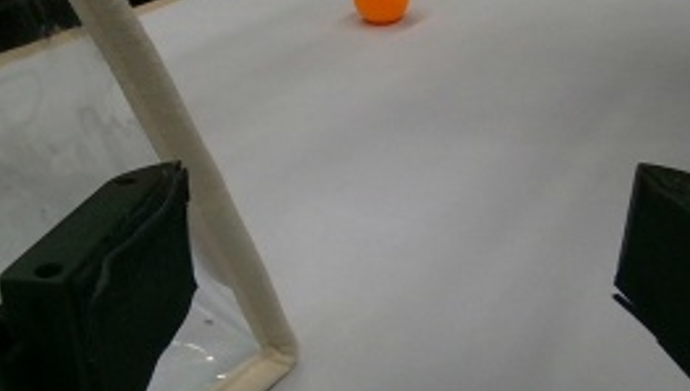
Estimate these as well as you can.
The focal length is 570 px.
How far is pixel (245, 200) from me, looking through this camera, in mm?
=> 243
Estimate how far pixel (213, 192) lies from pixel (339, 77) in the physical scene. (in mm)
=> 217
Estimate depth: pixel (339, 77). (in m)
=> 0.338
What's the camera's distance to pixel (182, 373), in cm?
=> 17.2
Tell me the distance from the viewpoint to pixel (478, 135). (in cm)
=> 27.0
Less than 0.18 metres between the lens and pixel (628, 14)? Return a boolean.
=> false
